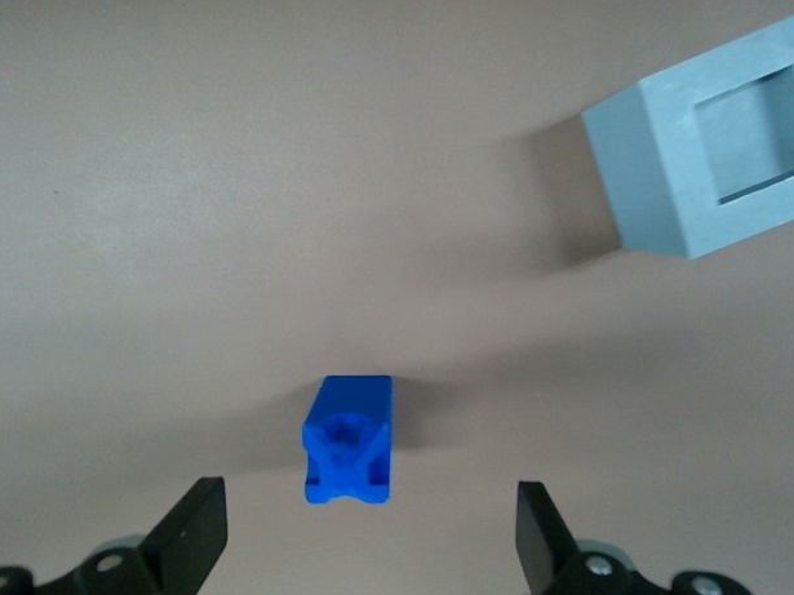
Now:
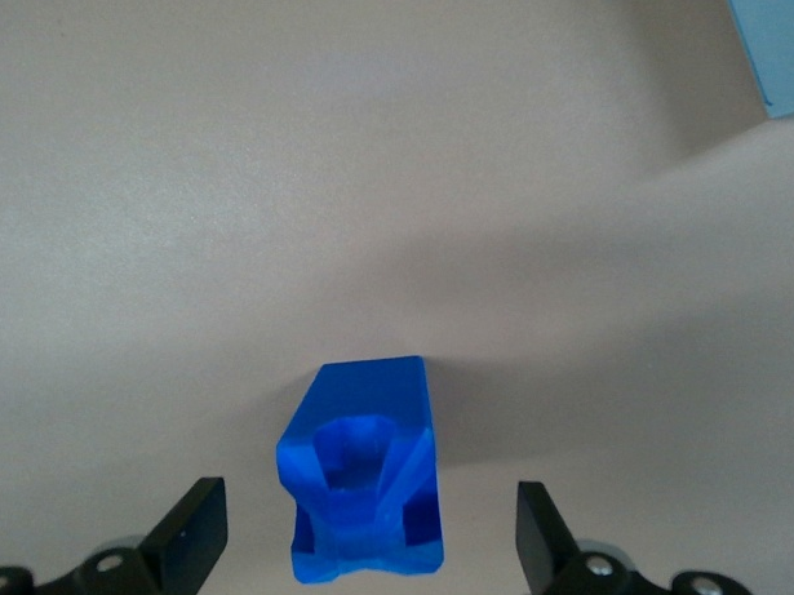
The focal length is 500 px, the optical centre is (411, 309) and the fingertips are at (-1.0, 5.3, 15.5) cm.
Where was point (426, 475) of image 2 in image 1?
[382, 449]
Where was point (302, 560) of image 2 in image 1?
[312, 489]
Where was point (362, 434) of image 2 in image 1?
[349, 424]
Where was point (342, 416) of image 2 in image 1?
[338, 412]
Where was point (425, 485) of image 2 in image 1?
[381, 455]
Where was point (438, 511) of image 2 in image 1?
[389, 470]
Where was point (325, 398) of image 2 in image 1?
[329, 398]
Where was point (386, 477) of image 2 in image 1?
[361, 448]
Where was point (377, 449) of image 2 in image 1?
[357, 433]
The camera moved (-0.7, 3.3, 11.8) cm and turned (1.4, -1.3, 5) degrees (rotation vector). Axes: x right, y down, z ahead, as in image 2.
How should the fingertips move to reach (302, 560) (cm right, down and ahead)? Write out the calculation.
Same point in image 1: (312, 489)
Lens distortion: small
Corrected for the turn = (312, 489) rotated by (-1.4, 1.3, -5) degrees = (340, 510)
Parallax in y = 510 − 560 = -50 px
Pixels from centre = 510 − 309 = 201 px
Depth = (focal length × move down − pixels from centre × move ahead) / parallax = (500 × 3.3 − 201 × 11.8) / (-50) = (1650 − 2371.8) / (-50) = -721.8 / (-50) = 14.4 cm
Right of the camera = (x − centre x) × depth / focal length = (302 − 411) × 14.4 / 500 = -3.1 cm
Down from the camera = (y − centre y) × depth / focal length = (560 − 309) × 14.4 / 500 = 7.2 cm
Offset = (right, down, depth) − fingertips = (-3.1, 7.2, 14.4) − (-1.0, 5.3, 15.5) = (-2.1, 1.9, -1.1) cm
If I closed now, would that point be between the fingertips? no
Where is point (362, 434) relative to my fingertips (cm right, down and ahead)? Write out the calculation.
Same point in image 1: (349, 424)
Lens distortion: small
Corrected for the turn = (349, 424) rotated by (-1.4, 1.3, -5) degrees = (371, 441)
Parallax in x = 371 − 362 = 9 px, too small to triangulate
Estimated depth ≈ 14.8 cm
Right of the camera = (x − centre x) × depth / focal length = (362 − 411) × 14.8 / 500 = -1.5 cm
Down from the camera = (y − centre y) × depth / focal length = (434 − 309) × 14.8 / 500 = 3.7 cm
Offset = (right, down, depth) − fingertips = (-1.5, 3.7, 14.8) − (-1.0, 5.3, 15.5) = (-0.5, -1.6, -0.7) cm
If I closed now, would that point be between the fingertips? maybe
